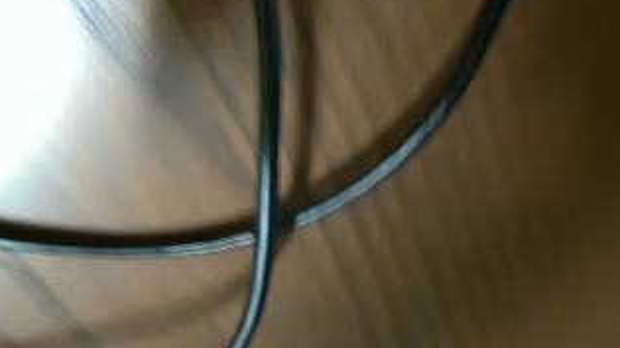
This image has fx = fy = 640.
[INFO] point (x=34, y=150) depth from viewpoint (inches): 5.5
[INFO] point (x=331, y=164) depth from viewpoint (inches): 6.0
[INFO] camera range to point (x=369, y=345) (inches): 7.5
